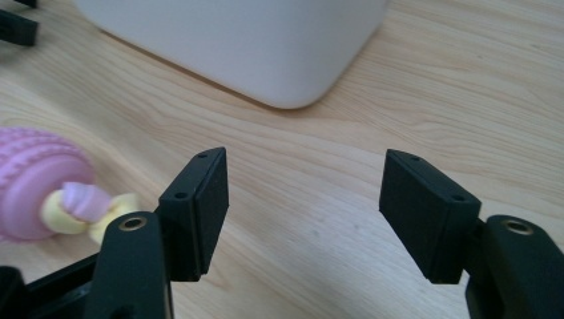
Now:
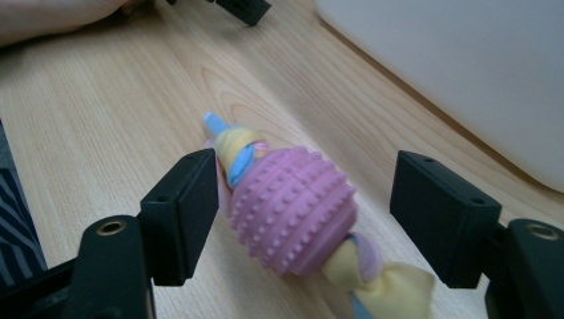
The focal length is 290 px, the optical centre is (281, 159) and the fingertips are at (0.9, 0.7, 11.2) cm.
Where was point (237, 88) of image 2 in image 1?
[12, 105]
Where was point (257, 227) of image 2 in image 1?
out of view
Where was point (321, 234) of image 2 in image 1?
[8, 188]
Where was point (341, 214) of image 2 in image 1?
[34, 168]
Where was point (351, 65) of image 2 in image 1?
[127, 59]
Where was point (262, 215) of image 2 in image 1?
out of view
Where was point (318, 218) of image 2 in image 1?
[2, 175]
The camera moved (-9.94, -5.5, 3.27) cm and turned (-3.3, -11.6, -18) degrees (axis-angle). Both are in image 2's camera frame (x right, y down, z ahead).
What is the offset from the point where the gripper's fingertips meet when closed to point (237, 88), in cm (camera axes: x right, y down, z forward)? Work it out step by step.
In image 1: (12, 105)
Lens distortion: small
With the camera's turn undone = (12, 105) rotated by (3.3, 11.6, 18) degrees = (128, 34)
Disparity in x = 128 - 237 = -109 px
Pixels from centre = 128 - 281 = -153 px
Depth = (focal length × move right - pixels from centre × move ahead) / disparity = (290 × (-9.94) - (-153) × 3.27) / (-109) = (-2882.6 - (-500.31)) / (-109) = -2382.29 / (-109) = 21.9 cm
Right of the camera = (x - centre x) × depth / focal length = (237 - 281) × 21.9 / 290 = -3.3 cm
Down from the camera = (y - centre y) × depth / focal length = (88 - 159) × 21.9 / 290 = -5.4 cm
From the fingertips = (right, down, depth) - fingertips = (-3.3, -5.4, 21.9) - (0.9, 0.7, 11.2) = (-4.2, -6.1, 10.7) cm
Would closing now pinch that exact spot? no
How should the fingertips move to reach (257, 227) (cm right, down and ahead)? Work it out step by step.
In image 1: out of view, so can't triangulate
Depth by eye ≈ 11.2 cm
Right of the camera = (x - centre x) × depth / focal length = (257 - 281) × 11.2 / 290 = -0.9 cm
Down from the camera = (y - centre y) × depth / focal length = (227 - 159) × 11.2 / 290 = 2.6 cm
From the fingertips = (right, down, depth) - fingertips = (-0.9, 2.6, 11.2) - (0.9, 0.7, 11.2) = (-1.8, 1.9, 0.0) cm
Would closing now pinch that exact spot? no
